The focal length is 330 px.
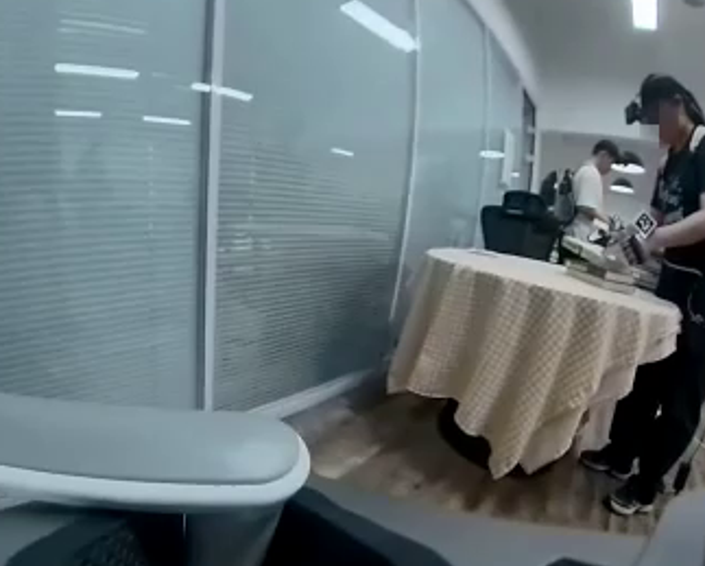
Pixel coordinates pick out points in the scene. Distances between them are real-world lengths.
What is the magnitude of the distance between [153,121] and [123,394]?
766 mm

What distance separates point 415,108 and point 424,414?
4.722 feet

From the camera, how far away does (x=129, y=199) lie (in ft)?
2.195

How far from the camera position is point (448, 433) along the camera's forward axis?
1.412m

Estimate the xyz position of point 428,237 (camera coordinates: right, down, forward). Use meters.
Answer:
(0.428, -0.254, 1.953)

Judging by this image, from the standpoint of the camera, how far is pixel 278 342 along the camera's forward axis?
3.908 feet

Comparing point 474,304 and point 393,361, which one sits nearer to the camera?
point 474,304

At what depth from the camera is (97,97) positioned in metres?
0.554

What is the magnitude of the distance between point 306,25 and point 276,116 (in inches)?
14.81

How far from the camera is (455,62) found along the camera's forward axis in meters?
1.915

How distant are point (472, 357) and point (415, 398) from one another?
0.742 metres

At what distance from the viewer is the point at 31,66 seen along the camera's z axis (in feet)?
1.369

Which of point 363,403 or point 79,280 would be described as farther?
point 363,403

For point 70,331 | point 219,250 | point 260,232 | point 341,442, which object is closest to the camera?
point 70,331

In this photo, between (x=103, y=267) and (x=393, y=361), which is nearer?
(x=103, y=267)

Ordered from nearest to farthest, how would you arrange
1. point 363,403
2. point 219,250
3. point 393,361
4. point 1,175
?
point 1,175 → point 219,250 → point 393,361 → point 363,403

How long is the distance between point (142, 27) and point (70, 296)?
2.343ft

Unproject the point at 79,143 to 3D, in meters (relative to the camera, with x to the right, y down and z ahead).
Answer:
(-0.579, -0.345, 0.544)

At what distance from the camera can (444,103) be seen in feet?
6.065

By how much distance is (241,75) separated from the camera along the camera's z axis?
0.847m

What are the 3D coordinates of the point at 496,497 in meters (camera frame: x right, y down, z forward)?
(0.563, 0.722, 1.091)

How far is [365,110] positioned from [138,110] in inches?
35.76

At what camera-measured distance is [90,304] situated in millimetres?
627
